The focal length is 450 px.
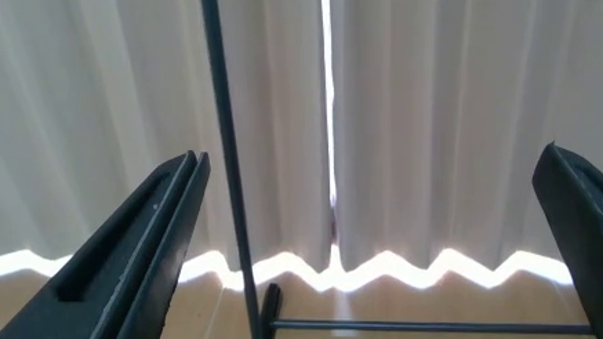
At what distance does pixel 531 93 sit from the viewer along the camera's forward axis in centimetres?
84.8

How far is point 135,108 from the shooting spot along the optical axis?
3.242ft

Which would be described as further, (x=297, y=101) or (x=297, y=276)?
(x=297, y=276)

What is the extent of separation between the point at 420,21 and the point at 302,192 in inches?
17.34

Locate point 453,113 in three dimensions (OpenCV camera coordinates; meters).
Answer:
(0.306, -0.113, 0.890)

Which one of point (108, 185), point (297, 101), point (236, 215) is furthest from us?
point (108, 185)

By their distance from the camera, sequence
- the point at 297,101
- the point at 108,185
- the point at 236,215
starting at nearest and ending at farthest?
the point at 236,215
the point at 297,101
the point at 108,185

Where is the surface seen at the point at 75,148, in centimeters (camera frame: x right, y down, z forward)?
(-50.5, -4.7, 105.0)

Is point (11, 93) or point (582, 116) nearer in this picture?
point (582, 116)

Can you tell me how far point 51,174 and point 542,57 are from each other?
1.090 meters

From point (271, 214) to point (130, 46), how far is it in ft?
1.502

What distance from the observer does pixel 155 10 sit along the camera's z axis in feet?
2.890

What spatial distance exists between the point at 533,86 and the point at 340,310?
24.57 inches

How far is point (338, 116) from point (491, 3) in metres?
0.352

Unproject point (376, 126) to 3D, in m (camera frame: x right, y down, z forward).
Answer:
(0.155, -0.090, 0.926)

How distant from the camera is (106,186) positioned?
1087 millimetres

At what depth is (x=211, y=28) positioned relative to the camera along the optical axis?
63.9cm

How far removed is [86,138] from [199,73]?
0.314m

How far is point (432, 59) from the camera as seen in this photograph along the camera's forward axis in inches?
33.40

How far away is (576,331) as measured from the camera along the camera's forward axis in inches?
34.75

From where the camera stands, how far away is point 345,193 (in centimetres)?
100.7

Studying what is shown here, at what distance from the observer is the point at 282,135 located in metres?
0.965
